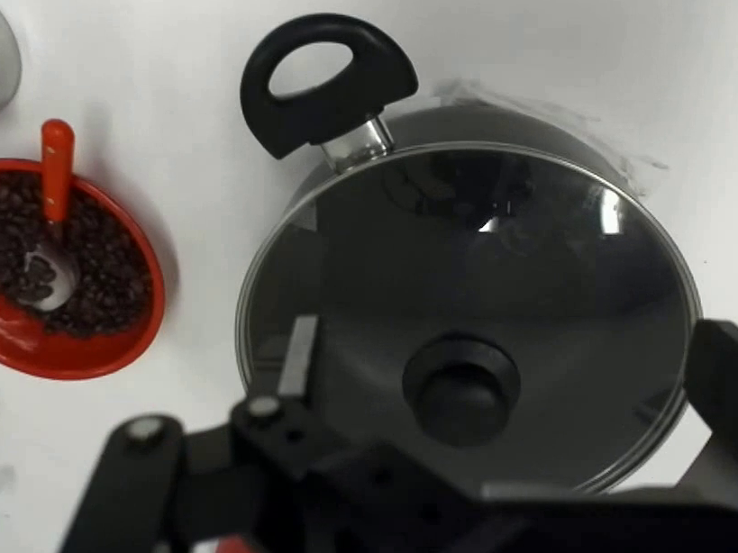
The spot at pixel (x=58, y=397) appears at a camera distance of 21.5 inches.
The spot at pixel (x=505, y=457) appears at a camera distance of 15.7 inches.
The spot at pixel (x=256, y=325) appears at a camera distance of 14.7 inches.
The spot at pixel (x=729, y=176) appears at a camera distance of 16.6 inches.
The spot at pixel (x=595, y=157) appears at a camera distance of 13.9 inches.
